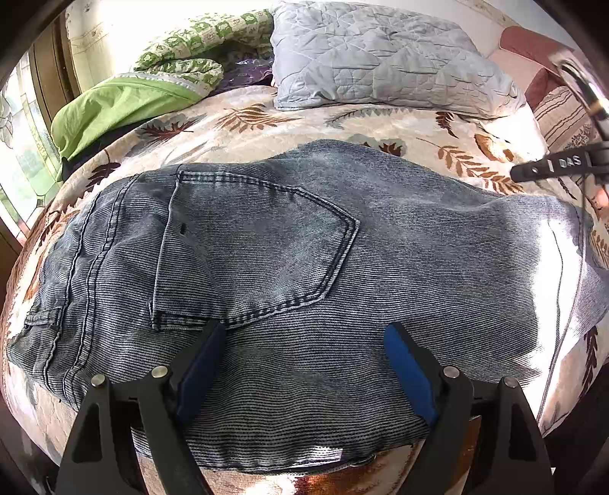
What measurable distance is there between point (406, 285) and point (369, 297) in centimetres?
2.5

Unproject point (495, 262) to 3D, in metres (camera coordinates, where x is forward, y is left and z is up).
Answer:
(0.137, -0.150, 0.000)

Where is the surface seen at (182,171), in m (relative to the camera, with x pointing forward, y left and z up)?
(0.154, 0.094, 0.070)

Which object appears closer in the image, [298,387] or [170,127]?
[298,387]

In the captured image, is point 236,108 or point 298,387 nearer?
point 298,387

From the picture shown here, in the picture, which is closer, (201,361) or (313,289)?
(201,361)

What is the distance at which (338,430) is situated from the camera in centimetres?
7.6

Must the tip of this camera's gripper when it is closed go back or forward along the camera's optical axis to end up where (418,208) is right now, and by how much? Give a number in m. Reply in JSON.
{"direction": "forward", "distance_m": 0.030}

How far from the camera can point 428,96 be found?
0.350 metres

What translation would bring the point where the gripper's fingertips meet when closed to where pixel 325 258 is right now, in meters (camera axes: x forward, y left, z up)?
(0.006, -0.013, 0.037)

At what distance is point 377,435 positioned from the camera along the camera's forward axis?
2.93 inches

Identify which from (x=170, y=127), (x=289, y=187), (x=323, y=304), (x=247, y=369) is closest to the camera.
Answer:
(x=247, y=369)

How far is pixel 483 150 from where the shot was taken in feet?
0.963

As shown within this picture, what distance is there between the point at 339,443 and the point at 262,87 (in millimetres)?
620

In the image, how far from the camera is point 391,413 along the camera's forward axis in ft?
0.265

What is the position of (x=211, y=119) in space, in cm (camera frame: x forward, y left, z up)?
(36.7, 17.7, 27.5)

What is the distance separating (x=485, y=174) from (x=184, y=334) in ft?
1.256

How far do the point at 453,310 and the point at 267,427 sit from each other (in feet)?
0.384

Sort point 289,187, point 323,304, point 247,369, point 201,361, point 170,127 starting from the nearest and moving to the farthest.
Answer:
point 201,361 → point 247,369 → point 323,304 → point 289,187 → point 170,127

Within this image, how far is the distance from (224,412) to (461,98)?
63.0 centimetres

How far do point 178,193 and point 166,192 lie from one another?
1.0cm

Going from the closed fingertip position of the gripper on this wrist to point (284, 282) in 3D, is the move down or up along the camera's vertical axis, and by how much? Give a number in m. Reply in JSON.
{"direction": "up", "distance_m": 0.023}

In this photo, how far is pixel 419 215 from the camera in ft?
0.513

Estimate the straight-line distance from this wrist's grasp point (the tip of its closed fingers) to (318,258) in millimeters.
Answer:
38

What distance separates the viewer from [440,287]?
0.125m

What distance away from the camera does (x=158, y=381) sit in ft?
0.197

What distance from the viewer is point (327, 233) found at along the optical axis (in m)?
0.148
